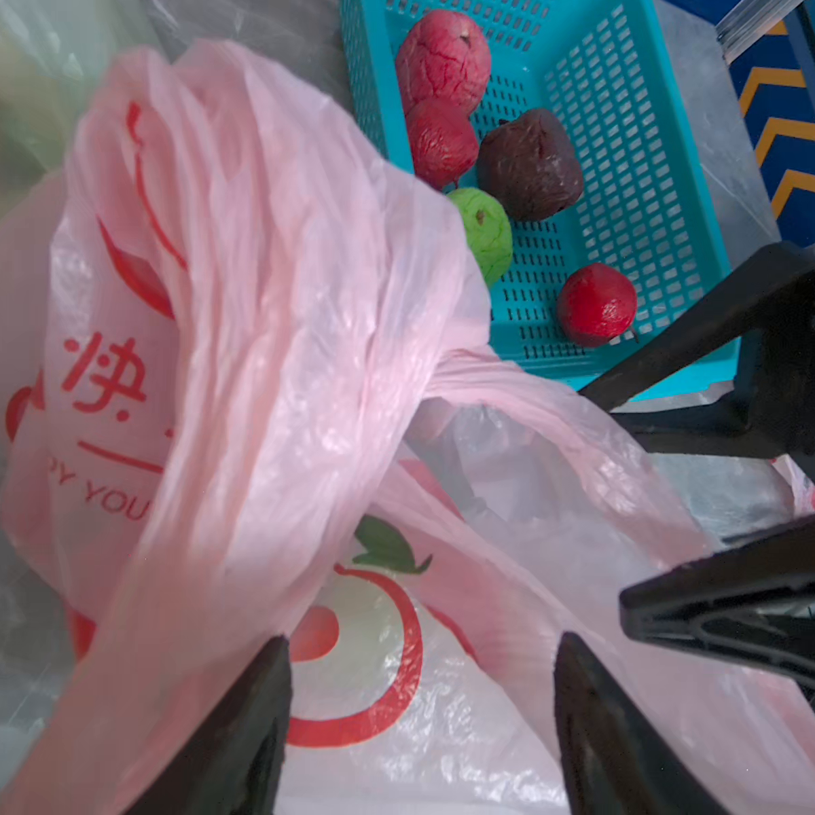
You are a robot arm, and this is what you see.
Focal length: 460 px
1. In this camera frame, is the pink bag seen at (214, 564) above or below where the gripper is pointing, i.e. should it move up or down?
up
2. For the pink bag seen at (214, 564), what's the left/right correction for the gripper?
left 4.1 cm
